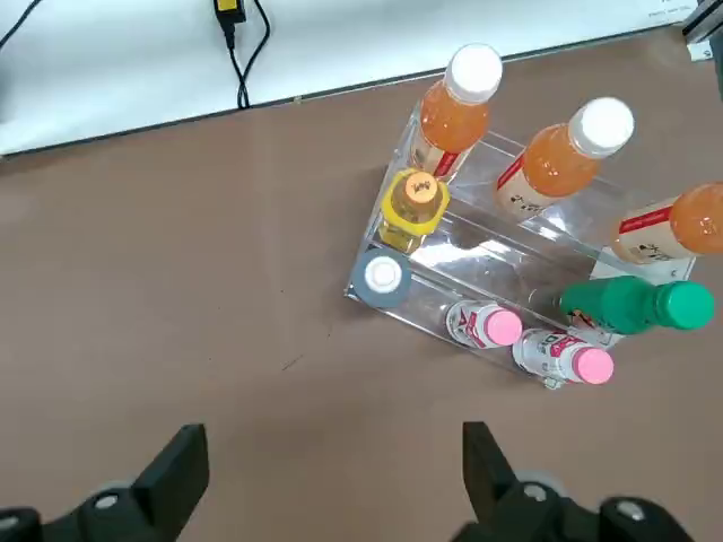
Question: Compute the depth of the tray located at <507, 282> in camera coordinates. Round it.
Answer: 66 centimeters

